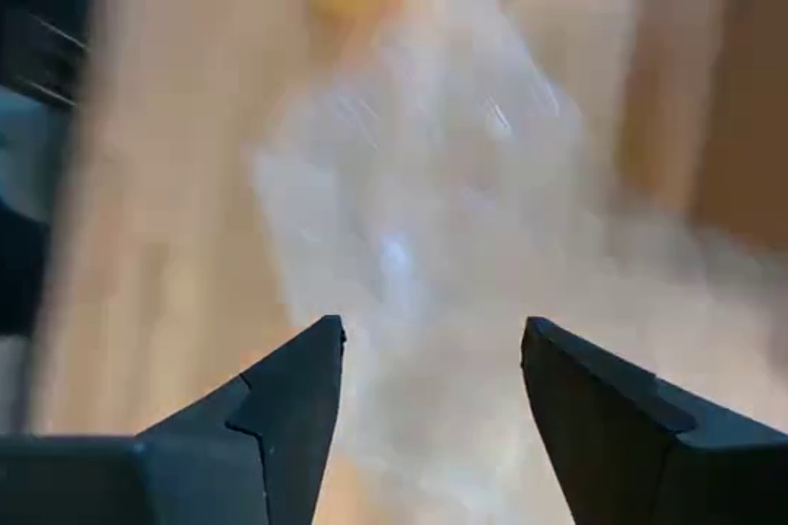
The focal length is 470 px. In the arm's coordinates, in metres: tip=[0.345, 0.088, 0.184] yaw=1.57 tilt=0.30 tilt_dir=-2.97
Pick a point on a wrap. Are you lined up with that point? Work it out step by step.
Wrap: at (432, 248)
Spot straight below the gripper: (435, 274)
Error right in the image ≈ -0.002 m
Error up in the image ≈ 0.017 m
Image right, in the arm's axes = (cos(yaw), sin(yaw)) = (cos(1.57), sin(1.57)) = (0.001, 1.000)
Image up, in the arm's axes = (-sin(yaw), cos(yaw)) = (-1.000, 0.001)
Move = error right × image right + error up × image up = -0.002 × (0.001, 1.000) + 0.017 × (-1.000, 0.001) = (-0.017, -0.002) m
New position = tip + move = (0.345, 0.088) + (-0.017, -0.002) = (0.328, 0.086) m
Length of the move = √((-0.017)² + (-0.002)²) = 0.017 m
Lined up (within 0.02 m)? 0.017 < 0.02, so yes
